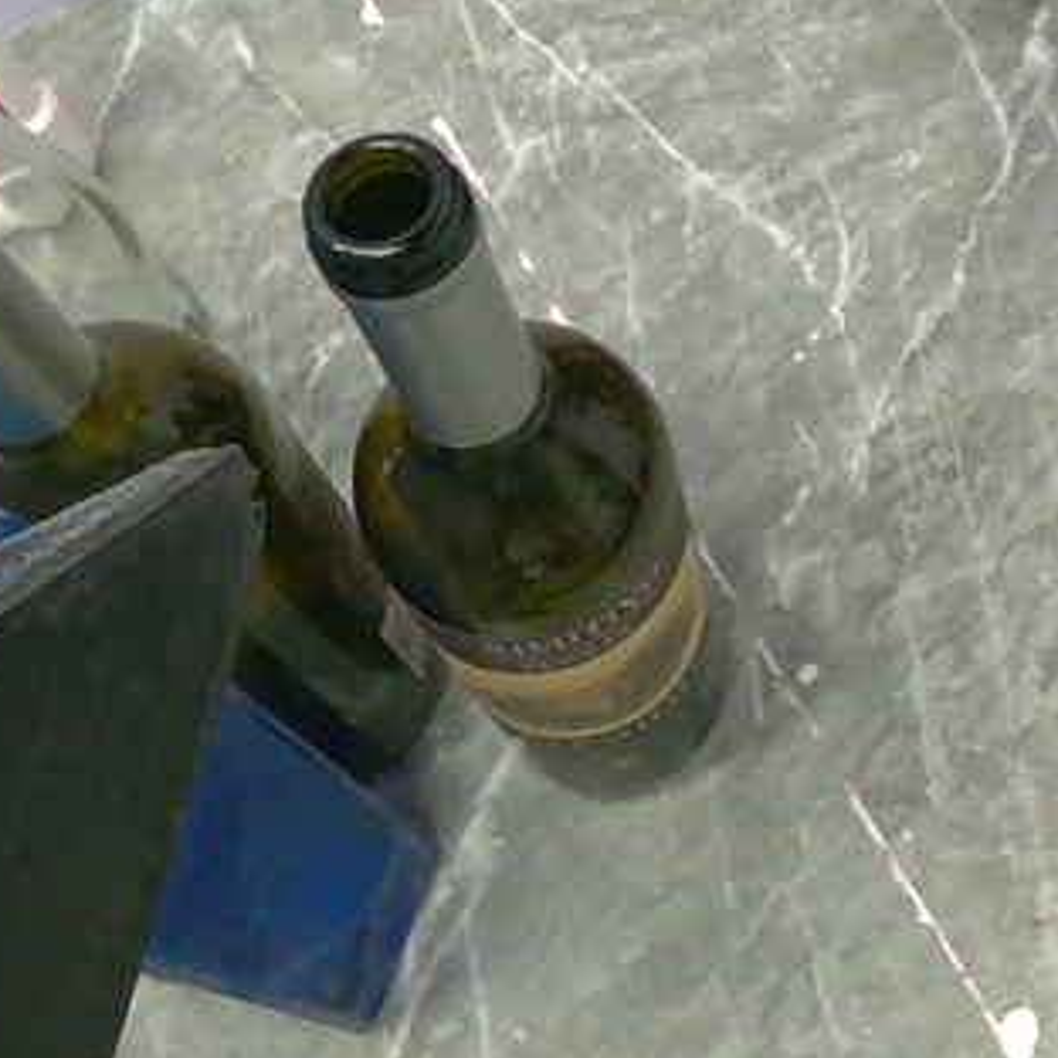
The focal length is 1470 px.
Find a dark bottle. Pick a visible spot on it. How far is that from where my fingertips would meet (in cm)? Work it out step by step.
Where the fingertips would meet: pixel (671, 493), depth ≈ 14.9 cm
Dark bottle: pixel (520, 500), depth ≈ 31.4 cm
Forward = object depth − fingertip depth = 31.4 − 14.9 = 16.5 cm
Right of the fingertips ≈ -3.9 cm
Down from the fingertips ≈ 2.1 cm
Straight-line distance = √(forward² + right² + down²) = √(16.5² + (-3.9)² + 2.1²) = 17.1 cm
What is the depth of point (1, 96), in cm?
55.8
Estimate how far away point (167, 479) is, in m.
0.132
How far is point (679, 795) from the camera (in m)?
0.477
